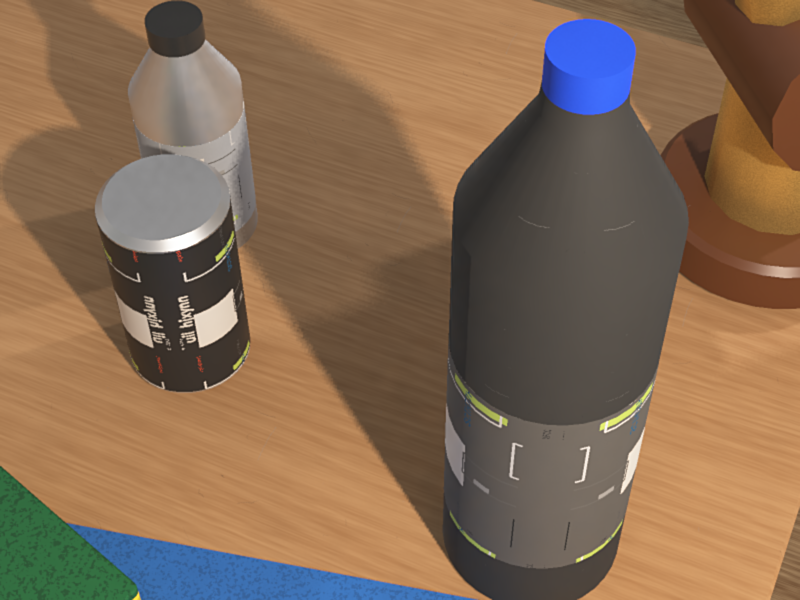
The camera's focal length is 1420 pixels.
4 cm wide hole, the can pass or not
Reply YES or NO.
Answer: NO.
